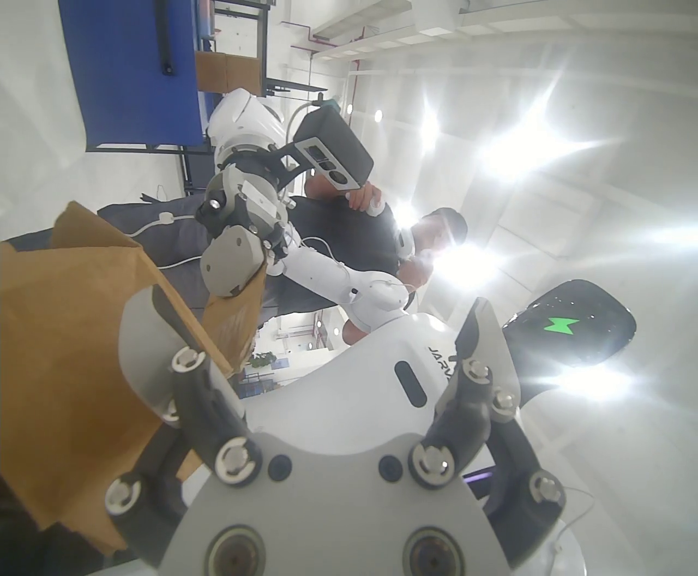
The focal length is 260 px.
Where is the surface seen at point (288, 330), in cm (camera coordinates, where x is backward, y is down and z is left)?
(-648.5, 105.5, 125.2)

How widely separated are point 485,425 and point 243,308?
0.15 m

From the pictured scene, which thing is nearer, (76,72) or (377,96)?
(76,72)

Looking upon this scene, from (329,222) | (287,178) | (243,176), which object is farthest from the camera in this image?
(329,222)

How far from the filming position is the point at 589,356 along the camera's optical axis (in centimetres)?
41.7

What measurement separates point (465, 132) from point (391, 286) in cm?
546.4

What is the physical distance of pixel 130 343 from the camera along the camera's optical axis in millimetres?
76

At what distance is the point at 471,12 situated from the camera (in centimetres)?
384.2

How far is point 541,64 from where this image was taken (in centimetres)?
355.2

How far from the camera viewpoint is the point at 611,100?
2960 mm

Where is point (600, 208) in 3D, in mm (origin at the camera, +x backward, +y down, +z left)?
(-3171, -1040, -3404)

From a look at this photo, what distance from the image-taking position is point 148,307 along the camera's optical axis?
3.37 inches

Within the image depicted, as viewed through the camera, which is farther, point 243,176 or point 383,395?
point 383,395

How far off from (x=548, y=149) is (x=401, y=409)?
16.297ft

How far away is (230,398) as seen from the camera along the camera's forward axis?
7.7 centimetres

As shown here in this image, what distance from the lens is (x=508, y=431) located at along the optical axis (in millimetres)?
78

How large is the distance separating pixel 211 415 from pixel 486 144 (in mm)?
5635
